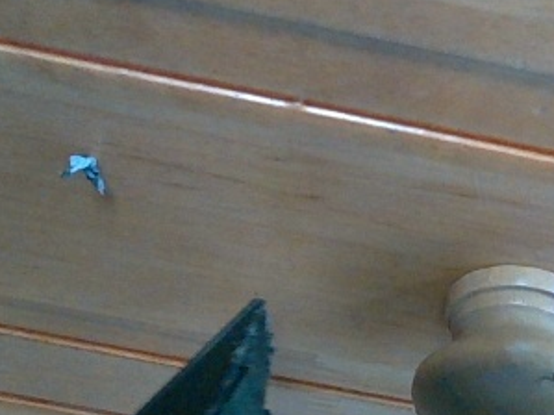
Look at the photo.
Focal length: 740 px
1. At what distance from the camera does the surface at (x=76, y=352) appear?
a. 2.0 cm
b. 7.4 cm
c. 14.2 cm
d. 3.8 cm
c
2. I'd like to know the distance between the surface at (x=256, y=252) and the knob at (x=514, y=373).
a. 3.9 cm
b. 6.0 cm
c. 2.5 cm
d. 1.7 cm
a
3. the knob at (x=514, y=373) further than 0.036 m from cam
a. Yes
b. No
a
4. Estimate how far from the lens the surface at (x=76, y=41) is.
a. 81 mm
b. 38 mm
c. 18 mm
a
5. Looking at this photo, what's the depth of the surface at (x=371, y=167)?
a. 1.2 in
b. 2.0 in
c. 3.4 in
c
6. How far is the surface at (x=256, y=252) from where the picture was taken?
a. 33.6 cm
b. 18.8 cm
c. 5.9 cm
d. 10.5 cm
d
